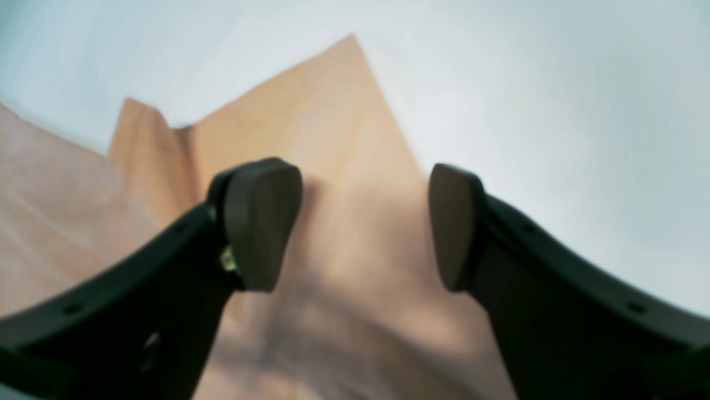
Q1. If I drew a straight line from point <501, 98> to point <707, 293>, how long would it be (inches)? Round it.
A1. 5 inches

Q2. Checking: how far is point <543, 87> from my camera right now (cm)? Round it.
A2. 16 centimetres

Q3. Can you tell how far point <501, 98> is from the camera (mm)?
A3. 164 millimetres

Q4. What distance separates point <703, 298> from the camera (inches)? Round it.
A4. 5 inches

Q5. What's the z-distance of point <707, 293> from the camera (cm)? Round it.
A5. 13 centimetres

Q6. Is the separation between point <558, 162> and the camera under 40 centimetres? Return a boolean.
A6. True

